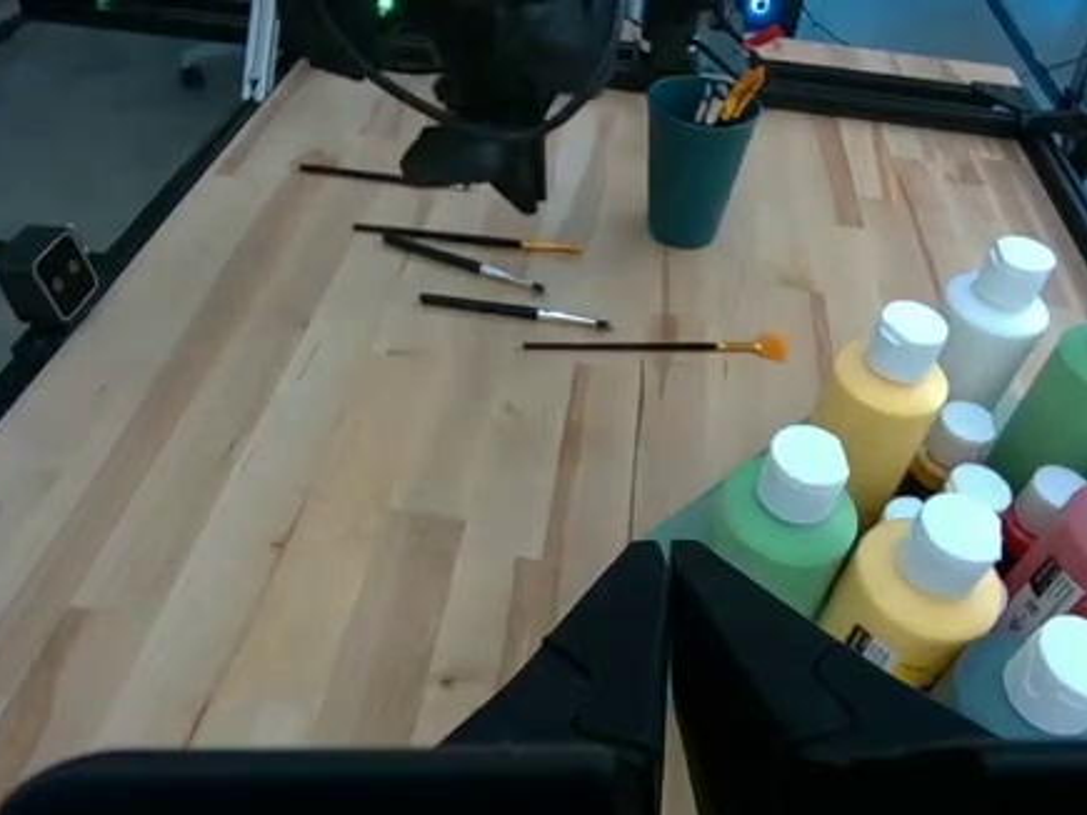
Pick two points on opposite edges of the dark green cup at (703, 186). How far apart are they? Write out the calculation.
Physical size ≈ 12.0 cm
Opposite edges: (703, 78), (703, 246)
Size in pixels = 246 - 78 = 168 px
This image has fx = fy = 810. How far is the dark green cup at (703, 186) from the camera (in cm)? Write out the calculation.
Depth = focal length × physical size / size in pixels = 810 × 12.0 / 168 = 57.9 cm
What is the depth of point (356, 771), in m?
0.03
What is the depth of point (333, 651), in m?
0.38
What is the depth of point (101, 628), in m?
0.38
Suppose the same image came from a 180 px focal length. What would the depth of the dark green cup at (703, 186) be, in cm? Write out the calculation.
Depth = focal length × physical size / size in pixels = 180 × 12.0 / 168 = 12.9 cm
